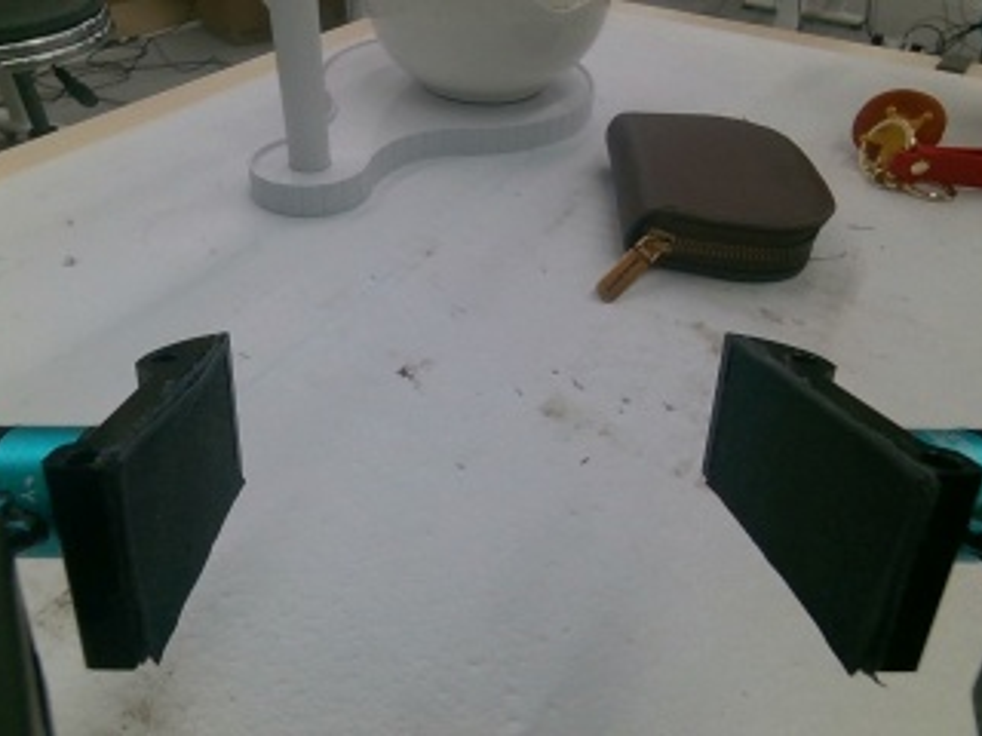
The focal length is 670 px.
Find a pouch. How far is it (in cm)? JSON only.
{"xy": [719, 188], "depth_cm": 28.0}
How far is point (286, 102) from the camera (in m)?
0.298
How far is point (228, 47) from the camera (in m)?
2.387
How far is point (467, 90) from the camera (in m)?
0.361
